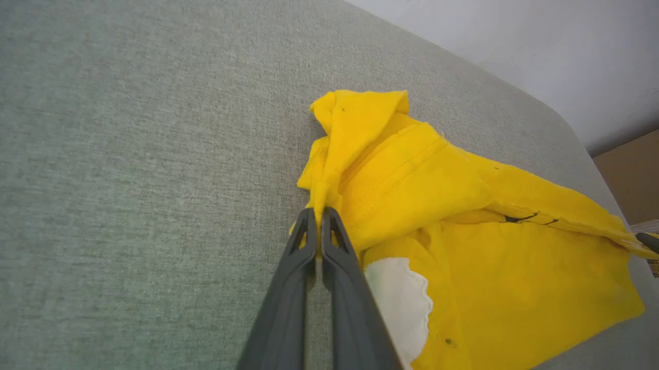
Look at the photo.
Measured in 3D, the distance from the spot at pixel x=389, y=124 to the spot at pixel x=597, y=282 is 28.2 cm.
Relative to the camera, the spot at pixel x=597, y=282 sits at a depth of 23.7 cm.
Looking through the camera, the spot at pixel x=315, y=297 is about 13.4 cm away.
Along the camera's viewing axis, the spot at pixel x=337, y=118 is 13.5 cm out.
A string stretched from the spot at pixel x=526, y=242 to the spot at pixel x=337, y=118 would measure 20.2 cm.
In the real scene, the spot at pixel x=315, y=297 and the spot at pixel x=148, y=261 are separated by 8.0 cm, point to point.
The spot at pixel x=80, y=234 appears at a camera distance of 10.2 cm.
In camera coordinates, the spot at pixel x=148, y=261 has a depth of 10.9 cm.
